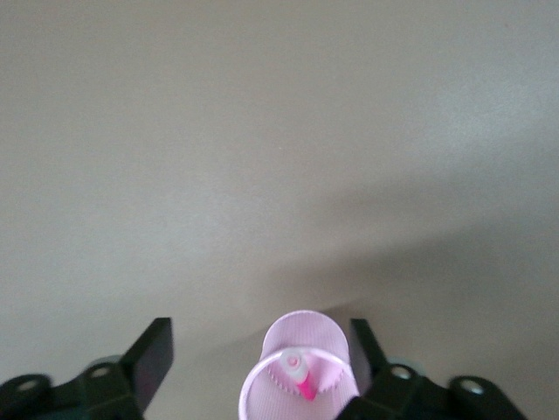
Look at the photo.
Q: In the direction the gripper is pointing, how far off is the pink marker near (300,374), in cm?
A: 13.0 cm
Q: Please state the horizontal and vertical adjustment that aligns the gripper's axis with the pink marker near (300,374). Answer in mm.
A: 26 mm to the right, 93 mm down
